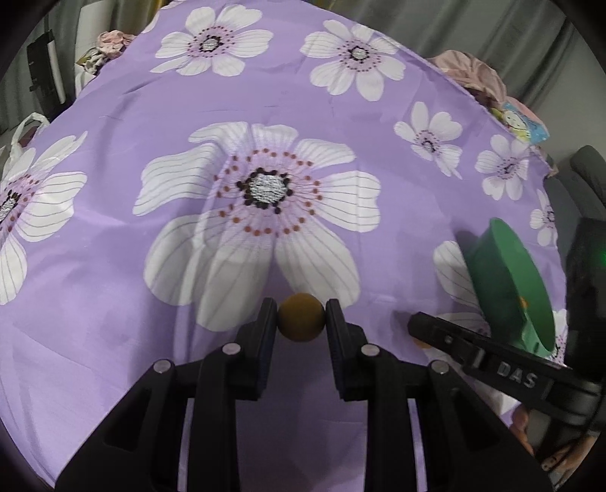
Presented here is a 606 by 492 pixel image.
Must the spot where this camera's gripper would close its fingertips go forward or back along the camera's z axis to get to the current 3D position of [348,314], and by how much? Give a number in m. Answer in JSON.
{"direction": "forward", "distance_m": 0.040}

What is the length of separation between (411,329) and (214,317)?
5.12 inches

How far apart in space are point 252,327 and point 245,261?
7.7 centimetres

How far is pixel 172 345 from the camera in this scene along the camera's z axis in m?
0.105

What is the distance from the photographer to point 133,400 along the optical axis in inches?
1.80

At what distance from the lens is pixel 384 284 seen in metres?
0.197

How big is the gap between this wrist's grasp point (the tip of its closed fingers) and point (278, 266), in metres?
0.052

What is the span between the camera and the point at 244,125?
0.692 feet

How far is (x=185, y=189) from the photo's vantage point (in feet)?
0.479

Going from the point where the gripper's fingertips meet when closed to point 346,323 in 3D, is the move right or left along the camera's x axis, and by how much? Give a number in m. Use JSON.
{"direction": "right", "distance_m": 0.019}

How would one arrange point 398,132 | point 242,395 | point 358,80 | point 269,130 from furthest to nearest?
point 398,132 > point 358,80 > point 269,130 > point 242,395

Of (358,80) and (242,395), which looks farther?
(358,80)

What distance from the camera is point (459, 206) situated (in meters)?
0.365

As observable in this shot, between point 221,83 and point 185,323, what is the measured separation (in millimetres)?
397

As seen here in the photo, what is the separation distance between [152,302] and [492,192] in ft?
2.718

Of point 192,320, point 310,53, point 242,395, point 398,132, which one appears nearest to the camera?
point 242,395

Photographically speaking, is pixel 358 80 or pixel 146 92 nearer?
pixel 146 92

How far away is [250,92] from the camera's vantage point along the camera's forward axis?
12.73 inches

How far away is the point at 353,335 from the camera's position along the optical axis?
0.088m

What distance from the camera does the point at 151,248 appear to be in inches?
4.54

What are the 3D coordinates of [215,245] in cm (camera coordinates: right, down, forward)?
(-6.2, -0.2, 15.6)

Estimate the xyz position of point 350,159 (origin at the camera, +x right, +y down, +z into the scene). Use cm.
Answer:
(5.2, -9.9, 24.4)

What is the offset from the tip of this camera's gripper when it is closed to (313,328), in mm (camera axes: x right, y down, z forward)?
(4, 4, -23)

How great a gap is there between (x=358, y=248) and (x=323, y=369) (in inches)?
4.46

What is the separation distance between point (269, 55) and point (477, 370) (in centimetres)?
55.3

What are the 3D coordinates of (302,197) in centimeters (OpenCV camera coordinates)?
(-0.1, -4.7, 21.1)

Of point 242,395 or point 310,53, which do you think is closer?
point 242,395
